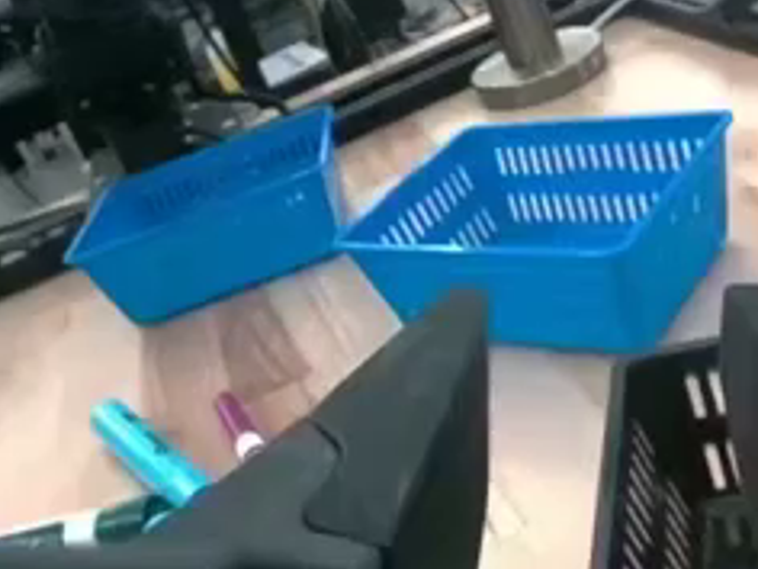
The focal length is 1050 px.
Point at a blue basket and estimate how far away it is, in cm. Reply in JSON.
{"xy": [560, 216], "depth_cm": 51.6}
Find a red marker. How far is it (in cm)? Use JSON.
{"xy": [239, 425], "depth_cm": 45.3}
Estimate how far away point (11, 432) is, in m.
0.529
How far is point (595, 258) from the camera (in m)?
0.376
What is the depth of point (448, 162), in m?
0.522
